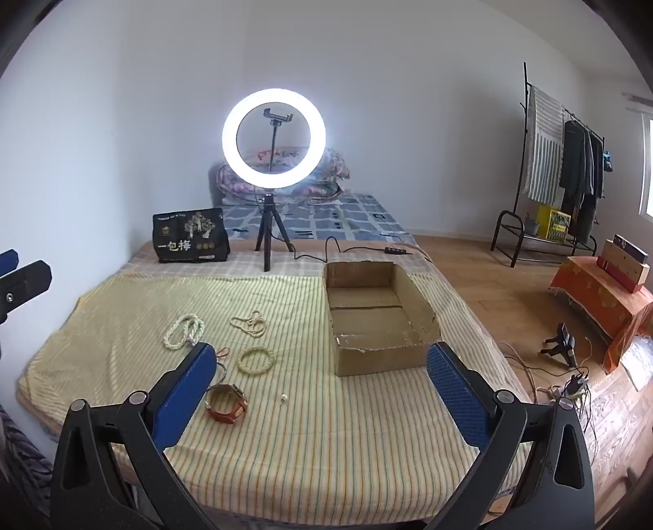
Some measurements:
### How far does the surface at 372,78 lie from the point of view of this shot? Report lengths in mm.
1373 mm or so.

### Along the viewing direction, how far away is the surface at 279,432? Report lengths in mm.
The depth is 262 mm.

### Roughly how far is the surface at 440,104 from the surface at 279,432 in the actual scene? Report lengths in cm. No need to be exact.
Roughly 209 cm.

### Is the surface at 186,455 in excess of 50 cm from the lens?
no

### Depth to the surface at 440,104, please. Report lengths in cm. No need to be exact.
About 143 cm.

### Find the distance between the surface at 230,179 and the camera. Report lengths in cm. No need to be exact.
I'd estimate 126 cm.

